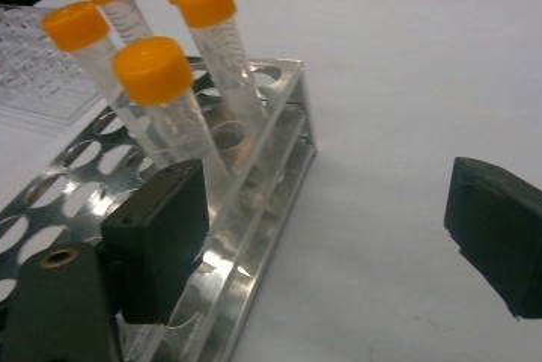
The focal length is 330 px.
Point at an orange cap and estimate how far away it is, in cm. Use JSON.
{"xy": [152, 68], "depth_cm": 9.3}
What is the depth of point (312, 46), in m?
0.33
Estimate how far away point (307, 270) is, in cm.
18.4
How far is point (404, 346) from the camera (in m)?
0.15
